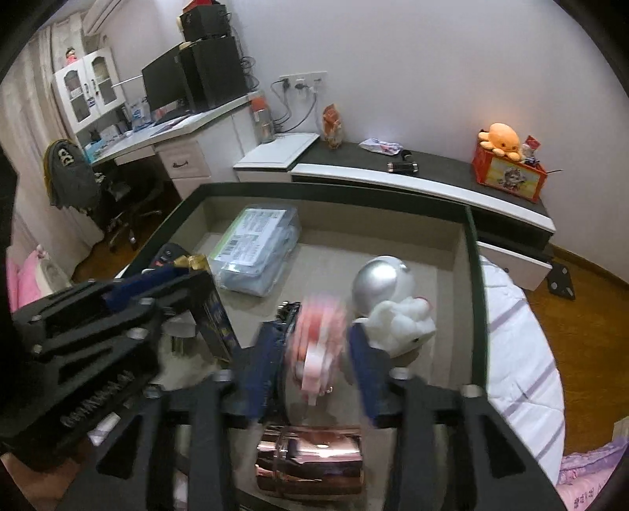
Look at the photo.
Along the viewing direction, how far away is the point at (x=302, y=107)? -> 105 centimeters.
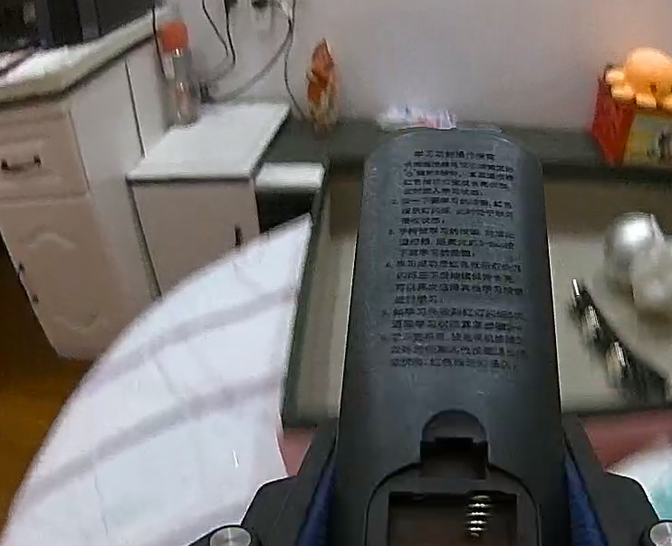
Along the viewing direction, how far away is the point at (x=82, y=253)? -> 114 centimeters.
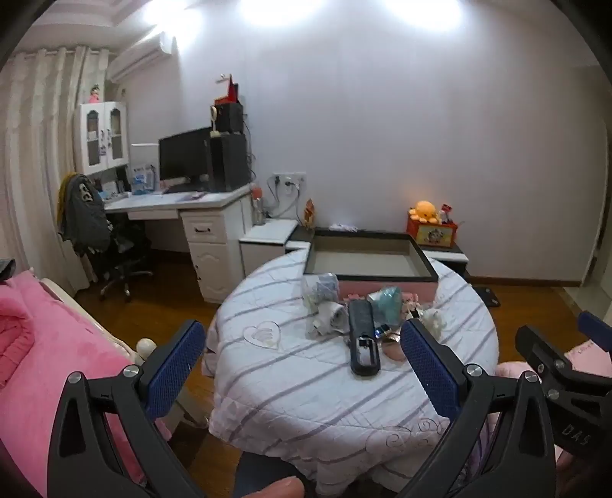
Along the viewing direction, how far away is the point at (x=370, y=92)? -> 125 centimeters.
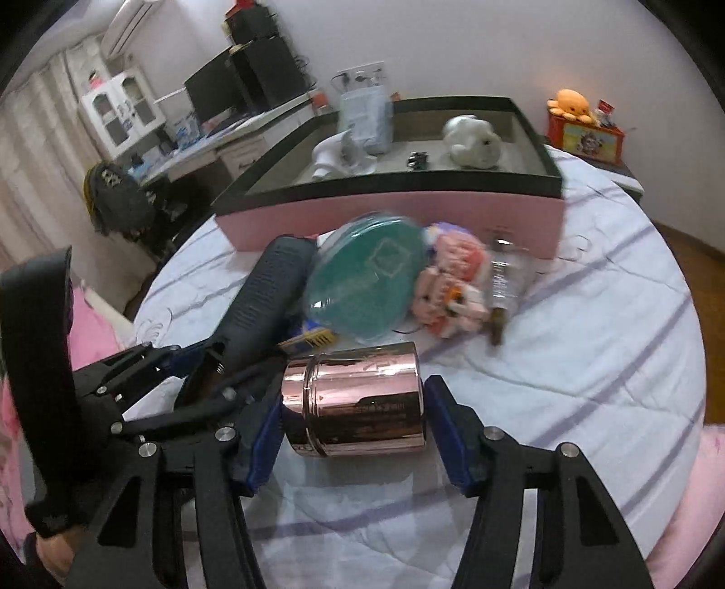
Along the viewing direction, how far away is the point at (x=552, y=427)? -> 10 centimeters.
